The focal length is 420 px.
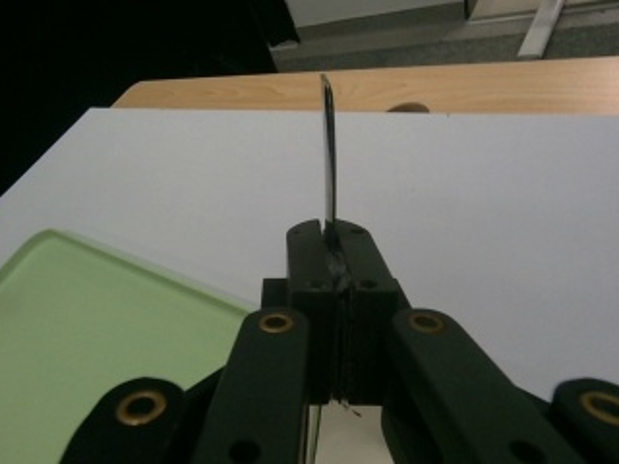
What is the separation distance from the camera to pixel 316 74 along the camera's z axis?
1.717 feet

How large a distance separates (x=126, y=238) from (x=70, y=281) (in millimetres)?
68

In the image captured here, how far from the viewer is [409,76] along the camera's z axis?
45.3 centimetres

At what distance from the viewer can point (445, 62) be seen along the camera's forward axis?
1.503 m

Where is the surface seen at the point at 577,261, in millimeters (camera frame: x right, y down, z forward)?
(156, 18, 252)

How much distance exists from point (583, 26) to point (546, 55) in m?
0.163

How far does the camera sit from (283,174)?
1.298 feet

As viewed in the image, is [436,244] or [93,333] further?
[93,333]

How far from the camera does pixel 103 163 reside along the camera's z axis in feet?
1.782

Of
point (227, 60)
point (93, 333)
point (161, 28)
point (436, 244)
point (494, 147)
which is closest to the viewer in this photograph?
point (436, 244)

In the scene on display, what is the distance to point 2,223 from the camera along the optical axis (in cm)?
54.4

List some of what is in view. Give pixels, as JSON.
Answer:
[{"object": "thin metal handle", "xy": [327, 153]}]

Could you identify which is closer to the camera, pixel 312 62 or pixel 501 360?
pixel 501 360

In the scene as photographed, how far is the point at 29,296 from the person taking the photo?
419 millimetres

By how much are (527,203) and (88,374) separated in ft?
1.152

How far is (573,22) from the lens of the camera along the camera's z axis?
1.384 m

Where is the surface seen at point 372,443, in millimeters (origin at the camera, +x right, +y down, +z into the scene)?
(34, 116, 232)

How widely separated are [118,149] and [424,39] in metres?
1.434
